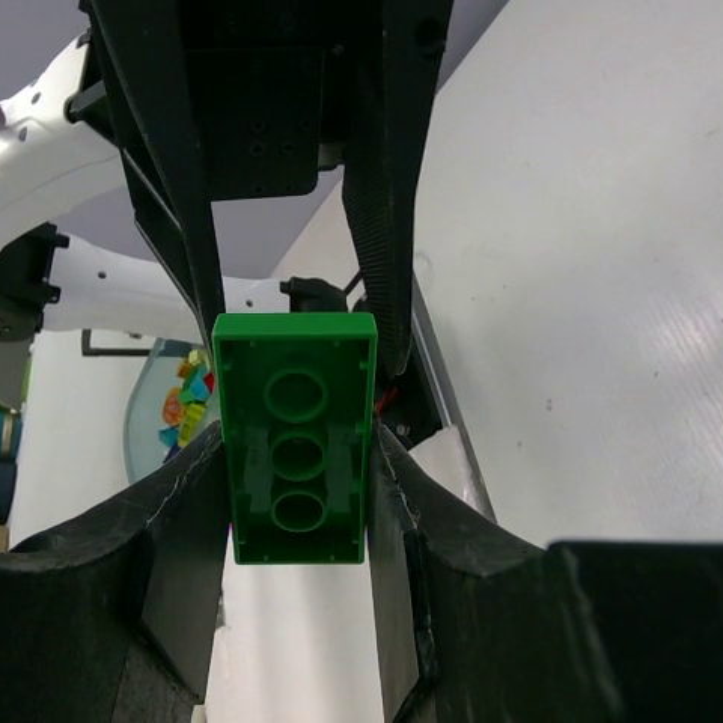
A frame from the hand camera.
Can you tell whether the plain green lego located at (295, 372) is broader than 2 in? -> No.
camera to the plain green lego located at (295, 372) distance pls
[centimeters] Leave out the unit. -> 11.9
